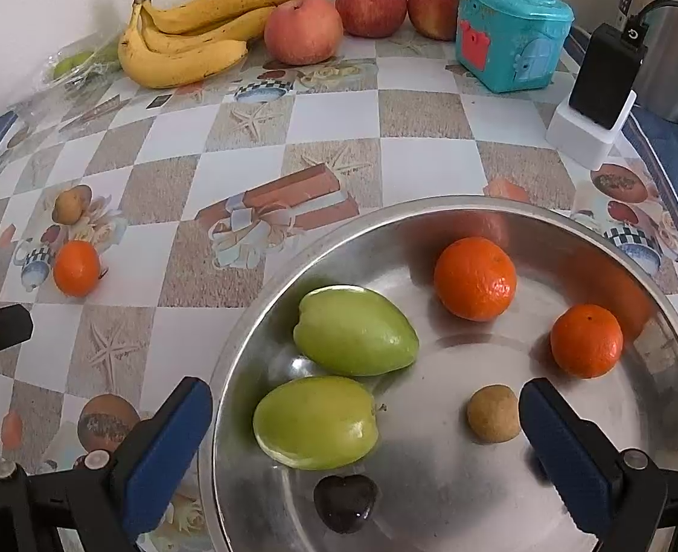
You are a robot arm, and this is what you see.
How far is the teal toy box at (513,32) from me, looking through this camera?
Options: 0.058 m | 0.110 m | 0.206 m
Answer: 0.206 m
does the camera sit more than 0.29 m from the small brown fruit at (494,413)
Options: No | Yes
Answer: No
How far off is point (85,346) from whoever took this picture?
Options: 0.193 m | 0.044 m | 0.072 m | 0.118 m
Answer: 0.193 m
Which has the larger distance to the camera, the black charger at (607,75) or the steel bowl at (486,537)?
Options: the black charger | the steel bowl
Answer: the black charger
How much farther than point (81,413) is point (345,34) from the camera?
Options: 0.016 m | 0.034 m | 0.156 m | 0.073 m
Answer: 0.156 m
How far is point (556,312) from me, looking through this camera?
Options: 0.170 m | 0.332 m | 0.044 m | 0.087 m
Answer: 0.170 m
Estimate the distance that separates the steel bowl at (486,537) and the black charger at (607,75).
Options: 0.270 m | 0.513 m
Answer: 0.270 m
